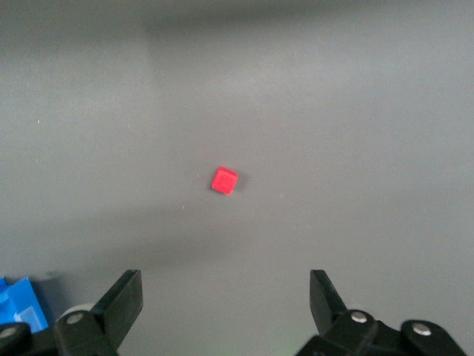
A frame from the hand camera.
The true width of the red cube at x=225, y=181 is 1.6 inches.
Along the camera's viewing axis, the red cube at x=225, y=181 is 20.2 inches out.
